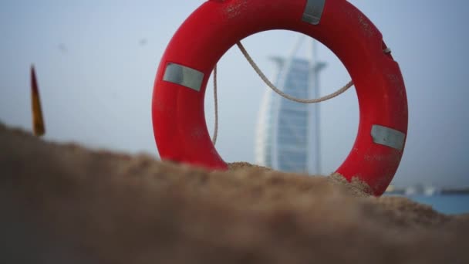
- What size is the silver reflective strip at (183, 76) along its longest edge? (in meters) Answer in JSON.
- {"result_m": 0.11}
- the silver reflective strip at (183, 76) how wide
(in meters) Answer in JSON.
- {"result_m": 0.05}
